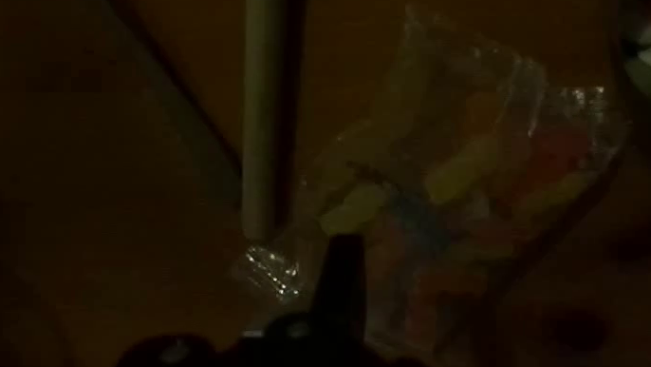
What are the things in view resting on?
A brown, wood-like surface

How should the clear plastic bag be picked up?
Pinch a loose fold of the plastic gently and lift slowly so the bag doesn't tear or spill.

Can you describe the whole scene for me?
The scene is very dim, with a clear, crinkly plastic bag of colourful pieces lying on a brown surface. A pale, rod-like object lies to the left of the bag. Dark parts of what looks like the gripper reach in from the bottom edge.

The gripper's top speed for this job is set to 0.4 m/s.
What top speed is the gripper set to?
0.4 m/s

How far away does the point @ (269, 22) sit from the point where this was shot?
The point @ (269, 22) sits about 0.220 m away.

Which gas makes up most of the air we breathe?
Nitrogen

